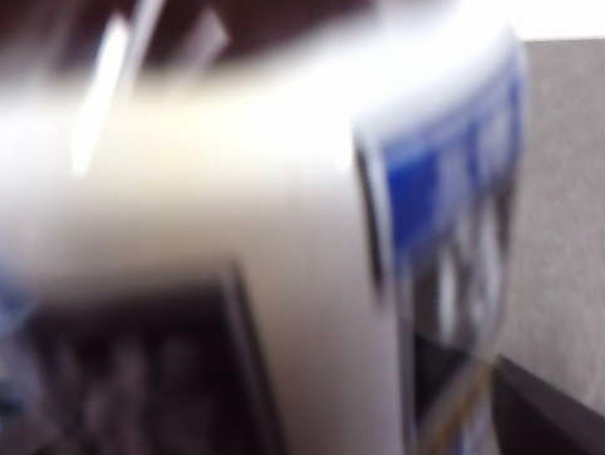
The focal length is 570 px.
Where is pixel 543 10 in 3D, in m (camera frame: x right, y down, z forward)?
(0.199, -0.178, 0.472)

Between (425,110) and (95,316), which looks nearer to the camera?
(95,316)

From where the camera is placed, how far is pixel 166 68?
66mm

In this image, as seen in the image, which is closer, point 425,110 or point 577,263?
point 425,110

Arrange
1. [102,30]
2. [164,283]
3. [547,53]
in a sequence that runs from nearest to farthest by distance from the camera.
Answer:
[164,283], [102,30], [547,53]

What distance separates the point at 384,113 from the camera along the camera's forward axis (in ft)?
0.495

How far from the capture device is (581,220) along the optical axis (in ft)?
0.916

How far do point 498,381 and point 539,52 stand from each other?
0.419 meters

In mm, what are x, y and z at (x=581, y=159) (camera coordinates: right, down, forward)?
(159, -38, 324)

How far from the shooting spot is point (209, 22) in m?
0.085

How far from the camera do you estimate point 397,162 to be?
13.6 centimetres

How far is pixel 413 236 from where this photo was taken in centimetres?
12.7

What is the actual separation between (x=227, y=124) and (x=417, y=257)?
0.084 m

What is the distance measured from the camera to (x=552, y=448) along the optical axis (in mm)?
92

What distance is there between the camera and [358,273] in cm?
4.7

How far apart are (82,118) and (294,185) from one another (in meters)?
0.021

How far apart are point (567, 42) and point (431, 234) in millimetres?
405

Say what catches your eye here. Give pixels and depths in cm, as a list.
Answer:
- bottle (226, 254): 4.3 cm
